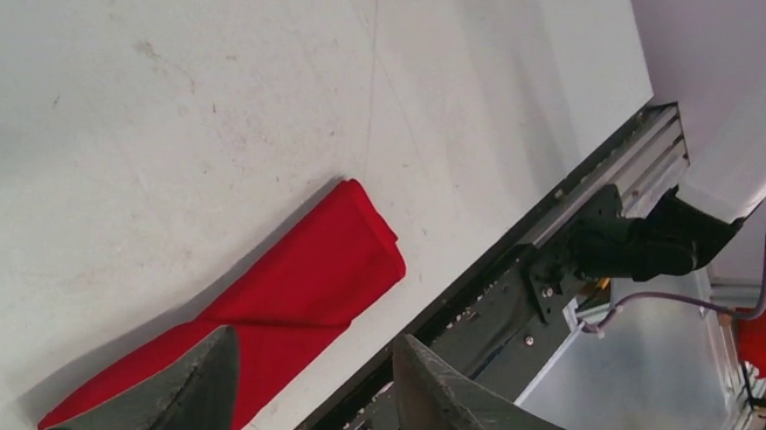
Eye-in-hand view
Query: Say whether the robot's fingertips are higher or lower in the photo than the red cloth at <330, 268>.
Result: lower
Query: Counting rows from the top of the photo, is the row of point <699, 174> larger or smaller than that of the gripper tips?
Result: smaller
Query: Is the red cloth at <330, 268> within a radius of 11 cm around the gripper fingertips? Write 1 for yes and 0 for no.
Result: 0
